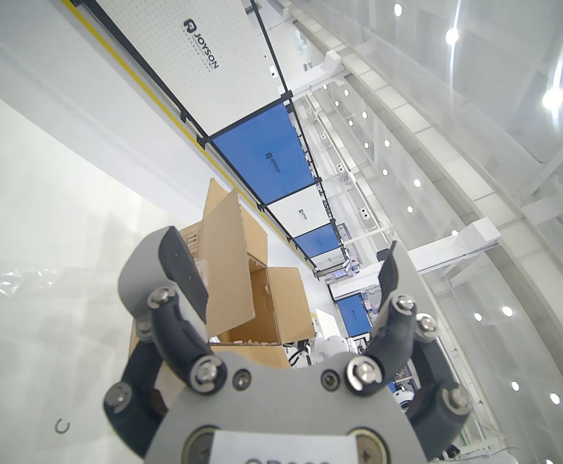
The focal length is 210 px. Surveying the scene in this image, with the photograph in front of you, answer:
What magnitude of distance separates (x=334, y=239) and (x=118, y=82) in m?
4.604

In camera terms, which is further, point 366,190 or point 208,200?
point 366,190

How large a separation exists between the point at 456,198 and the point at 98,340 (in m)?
6.854

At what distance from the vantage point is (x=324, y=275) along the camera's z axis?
249.61 inches

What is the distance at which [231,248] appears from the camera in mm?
337

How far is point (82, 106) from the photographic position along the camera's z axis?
1.143 metres

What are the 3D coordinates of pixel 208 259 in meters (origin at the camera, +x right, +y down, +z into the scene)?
(-0.137, 0.047, 0.366)

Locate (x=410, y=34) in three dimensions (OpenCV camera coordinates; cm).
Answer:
(284.9, -460.8, 448.8)

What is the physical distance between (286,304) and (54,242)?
1.760ft

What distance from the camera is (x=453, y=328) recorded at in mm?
5623

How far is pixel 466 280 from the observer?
573.0cm

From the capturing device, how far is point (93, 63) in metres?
1.319

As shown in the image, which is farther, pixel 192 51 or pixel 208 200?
pixel 192 51

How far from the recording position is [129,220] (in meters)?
0.452

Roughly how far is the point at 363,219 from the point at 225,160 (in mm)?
5521

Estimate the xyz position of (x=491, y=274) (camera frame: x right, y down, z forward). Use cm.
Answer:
(525.1, 110.4, 508.0)

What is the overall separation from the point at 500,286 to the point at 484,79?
15.462 feet

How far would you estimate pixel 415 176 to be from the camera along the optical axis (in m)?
5.973

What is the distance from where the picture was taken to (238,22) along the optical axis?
5.276 feet

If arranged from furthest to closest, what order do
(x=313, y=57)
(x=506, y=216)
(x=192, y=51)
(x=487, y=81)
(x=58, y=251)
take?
(x=313, y=57)
(x=506, y=216)
(x=487, y=81)
(x=192, y=51)
(x=58, y=251)

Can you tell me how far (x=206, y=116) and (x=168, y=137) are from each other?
549 millimetres

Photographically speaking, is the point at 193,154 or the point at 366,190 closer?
the point at 193,154

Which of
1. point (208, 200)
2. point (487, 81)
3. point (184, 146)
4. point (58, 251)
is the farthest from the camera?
point (487, 81)
